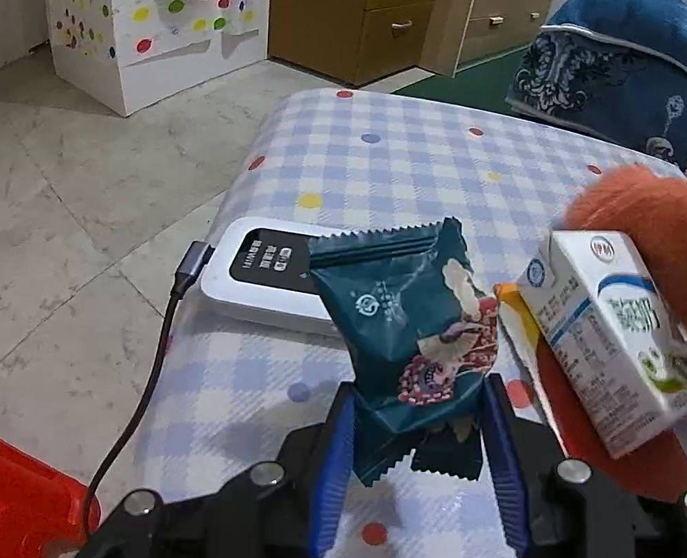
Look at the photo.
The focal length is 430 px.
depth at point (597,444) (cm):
15.5
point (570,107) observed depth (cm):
51.5
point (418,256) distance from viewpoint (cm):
11.8
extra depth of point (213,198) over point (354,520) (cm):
79.1
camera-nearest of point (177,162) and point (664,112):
point (664,112)
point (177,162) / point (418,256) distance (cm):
105.1
